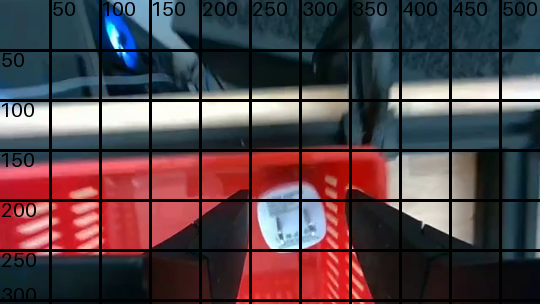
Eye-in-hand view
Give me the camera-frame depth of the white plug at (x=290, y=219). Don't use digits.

Twelve centimetres.

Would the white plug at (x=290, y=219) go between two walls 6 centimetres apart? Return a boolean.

True

